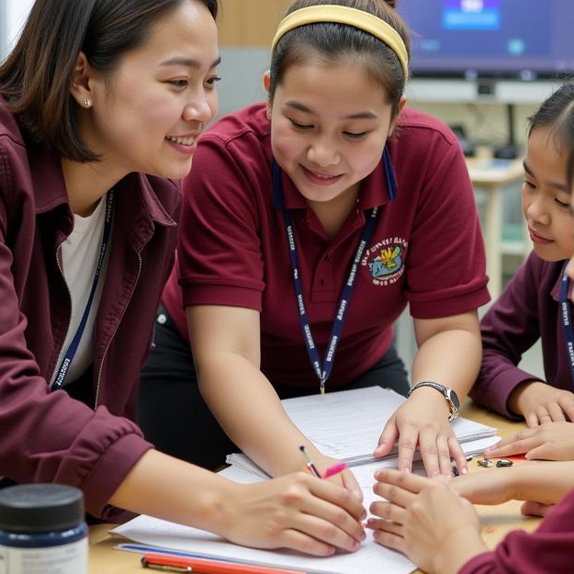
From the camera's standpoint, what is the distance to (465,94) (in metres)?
5.22

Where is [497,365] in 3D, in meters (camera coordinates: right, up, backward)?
(0.34, -0.13, -1.88)

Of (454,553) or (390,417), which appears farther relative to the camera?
(390,417)

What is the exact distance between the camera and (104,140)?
5.09 feet

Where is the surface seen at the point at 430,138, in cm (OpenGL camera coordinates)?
(23, 24, -190)

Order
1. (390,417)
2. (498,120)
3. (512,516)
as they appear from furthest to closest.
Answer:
(498,120) → (390,417) → (512,516)

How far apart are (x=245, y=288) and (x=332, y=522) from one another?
578 mm

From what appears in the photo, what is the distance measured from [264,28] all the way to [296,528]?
4.76m

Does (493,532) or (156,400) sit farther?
(156,400)

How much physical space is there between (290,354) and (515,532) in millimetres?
990

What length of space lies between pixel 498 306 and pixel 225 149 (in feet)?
1.83

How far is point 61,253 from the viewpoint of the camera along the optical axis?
1563mm

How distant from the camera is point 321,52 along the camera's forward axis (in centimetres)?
168

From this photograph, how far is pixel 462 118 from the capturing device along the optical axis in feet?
17.6

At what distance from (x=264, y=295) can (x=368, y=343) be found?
1.01ft

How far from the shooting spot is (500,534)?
51.9 inches

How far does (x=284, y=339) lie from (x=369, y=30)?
1.76 ft

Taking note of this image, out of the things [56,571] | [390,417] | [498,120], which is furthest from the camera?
[498,120]

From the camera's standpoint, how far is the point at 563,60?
5.00m

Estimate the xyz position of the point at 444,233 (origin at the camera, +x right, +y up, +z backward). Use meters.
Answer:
(0.26, 0.09, -1.91)

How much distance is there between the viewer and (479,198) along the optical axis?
176 inches

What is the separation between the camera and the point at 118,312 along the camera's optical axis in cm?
159

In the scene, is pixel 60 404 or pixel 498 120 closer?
pixel 60 404
